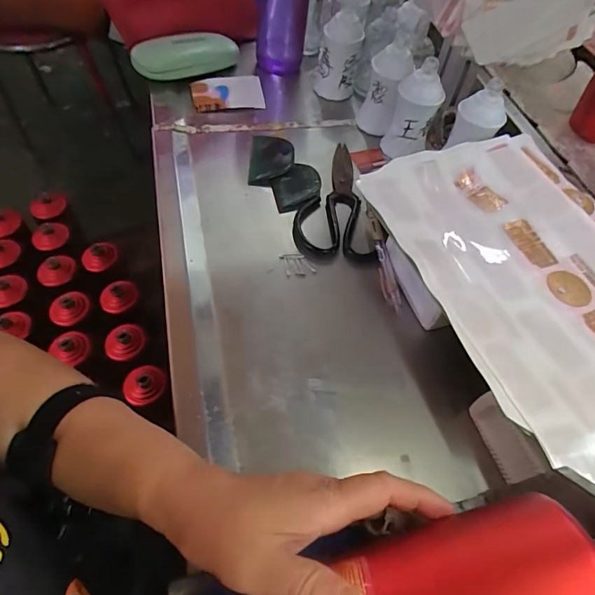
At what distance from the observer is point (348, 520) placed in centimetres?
22.5

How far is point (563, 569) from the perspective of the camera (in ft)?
0.651

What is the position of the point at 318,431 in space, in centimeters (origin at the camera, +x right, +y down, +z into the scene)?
(1.8, 11.0, 35.2)

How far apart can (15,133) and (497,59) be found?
4.726 feet

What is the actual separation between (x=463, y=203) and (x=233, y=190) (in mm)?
257

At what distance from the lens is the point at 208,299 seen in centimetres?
41.7

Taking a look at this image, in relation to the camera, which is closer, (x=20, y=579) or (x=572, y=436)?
(x=20, y=579)

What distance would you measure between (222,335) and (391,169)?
0.245 m

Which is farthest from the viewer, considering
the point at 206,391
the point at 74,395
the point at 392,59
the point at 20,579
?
the point at 392,59

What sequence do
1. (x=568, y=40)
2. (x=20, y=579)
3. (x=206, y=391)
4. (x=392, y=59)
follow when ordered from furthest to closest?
(x=392, y=59)
(x=568, y=40)
(x=206, y=391)
(x=20, y=579)

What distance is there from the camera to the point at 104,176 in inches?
53.70

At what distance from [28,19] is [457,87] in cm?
101.2

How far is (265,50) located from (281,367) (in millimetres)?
506

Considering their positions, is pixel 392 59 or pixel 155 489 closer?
pixel 155 489

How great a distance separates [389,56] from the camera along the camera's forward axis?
0.525m

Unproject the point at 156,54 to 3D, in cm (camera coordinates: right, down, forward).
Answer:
(-18.5, -31.9, 56.1)

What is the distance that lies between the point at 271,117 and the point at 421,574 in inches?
21.82

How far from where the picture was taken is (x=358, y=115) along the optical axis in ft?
1.931

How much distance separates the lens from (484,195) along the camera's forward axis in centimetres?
46.1

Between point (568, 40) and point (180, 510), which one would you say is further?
point (568, 40)

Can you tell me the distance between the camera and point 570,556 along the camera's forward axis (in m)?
0.201

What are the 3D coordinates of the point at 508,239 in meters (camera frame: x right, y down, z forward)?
(0.211, -0.059, 0.429)

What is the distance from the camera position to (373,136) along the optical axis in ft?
1.940
